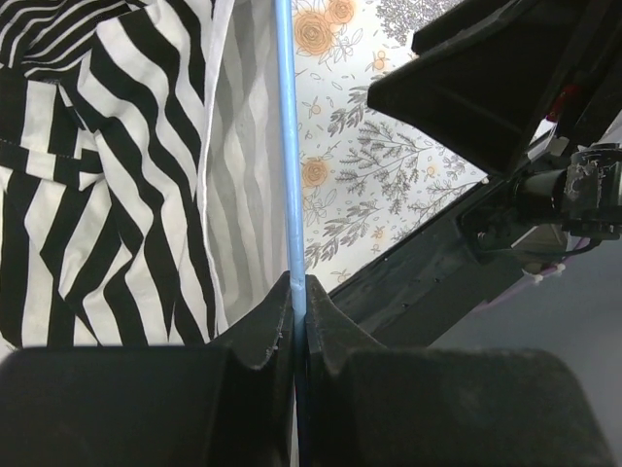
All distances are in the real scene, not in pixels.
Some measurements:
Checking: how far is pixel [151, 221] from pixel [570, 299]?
Roughly 52.5 centimeters.
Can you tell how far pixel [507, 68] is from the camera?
Roughly 14.4 centimeters.
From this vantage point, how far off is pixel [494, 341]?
Roughly 46.9 centimeters.
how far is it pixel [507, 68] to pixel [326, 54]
Roughly 28.0 centimeters.
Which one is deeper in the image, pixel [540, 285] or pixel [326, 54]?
Pixel [540, 285].
